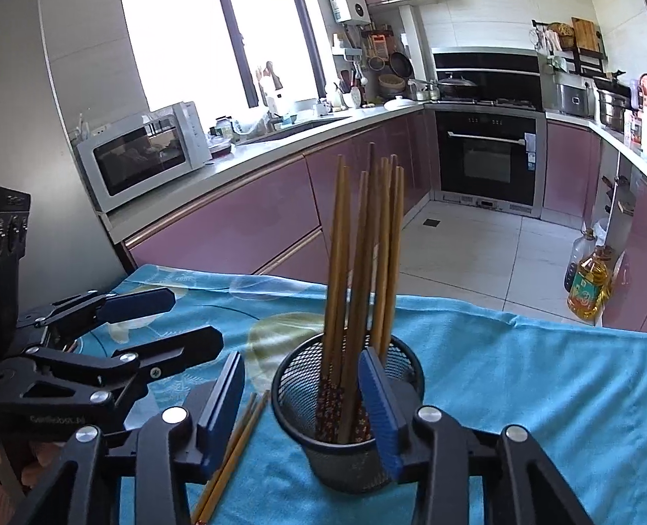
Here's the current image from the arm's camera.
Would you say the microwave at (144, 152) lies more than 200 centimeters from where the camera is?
Nope
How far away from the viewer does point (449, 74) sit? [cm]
202 centimeters
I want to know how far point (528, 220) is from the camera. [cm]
187 centimeters
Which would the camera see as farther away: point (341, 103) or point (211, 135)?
Point (341, 103)
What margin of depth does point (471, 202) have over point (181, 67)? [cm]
93 centimeters
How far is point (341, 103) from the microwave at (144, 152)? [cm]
172 centimeters
